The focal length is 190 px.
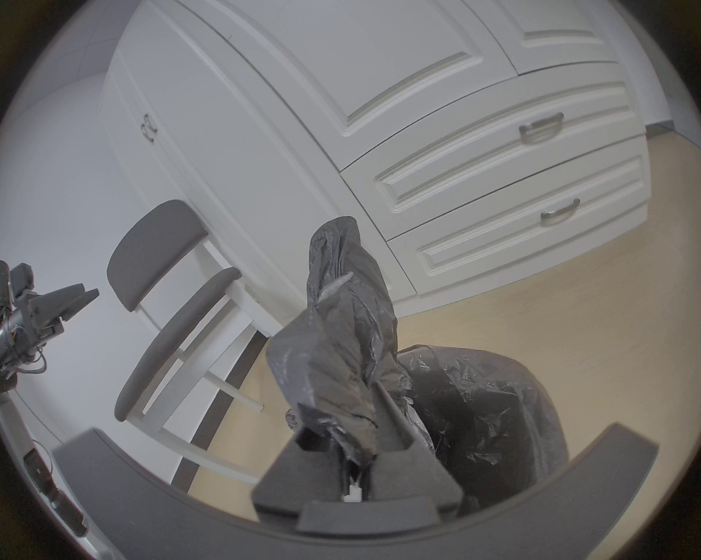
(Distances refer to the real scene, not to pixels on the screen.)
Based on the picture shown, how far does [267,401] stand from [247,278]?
20.06 inches

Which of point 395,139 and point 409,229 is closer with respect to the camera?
point 395,139

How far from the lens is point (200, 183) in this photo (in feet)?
1.43

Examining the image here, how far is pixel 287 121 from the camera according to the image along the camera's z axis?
30.3 centimetres

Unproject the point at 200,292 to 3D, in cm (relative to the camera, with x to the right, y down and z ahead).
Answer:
(-24.0, 1.9, 25.4)

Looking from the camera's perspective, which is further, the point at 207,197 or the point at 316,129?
the point at 207,197

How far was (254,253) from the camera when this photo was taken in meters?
0.56

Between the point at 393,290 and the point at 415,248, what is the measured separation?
5.62 inches

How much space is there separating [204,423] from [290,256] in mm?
930

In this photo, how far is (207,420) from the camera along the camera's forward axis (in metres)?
0.64

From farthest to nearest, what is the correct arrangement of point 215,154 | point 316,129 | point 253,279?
point 253,279 > point 215,154 > point 316,129

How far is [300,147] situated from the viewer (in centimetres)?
33.5

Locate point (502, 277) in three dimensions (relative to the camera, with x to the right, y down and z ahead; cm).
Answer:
(39.1, -0.7, 40.7)

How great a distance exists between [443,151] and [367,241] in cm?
24.9

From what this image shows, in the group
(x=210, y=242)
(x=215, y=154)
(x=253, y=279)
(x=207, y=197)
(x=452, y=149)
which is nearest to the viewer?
(x=452, y=149)

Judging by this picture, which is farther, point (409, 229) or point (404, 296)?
point (404, 296)

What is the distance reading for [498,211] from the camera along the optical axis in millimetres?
314

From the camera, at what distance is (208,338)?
25.8cm

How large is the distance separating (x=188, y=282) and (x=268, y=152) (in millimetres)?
789

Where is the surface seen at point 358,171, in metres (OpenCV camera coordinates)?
(0.016, -0.217, 0.344)

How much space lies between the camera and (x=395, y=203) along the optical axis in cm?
36.8

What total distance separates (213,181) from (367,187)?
1.429ft

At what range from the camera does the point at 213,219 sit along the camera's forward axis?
51.4 centimetres
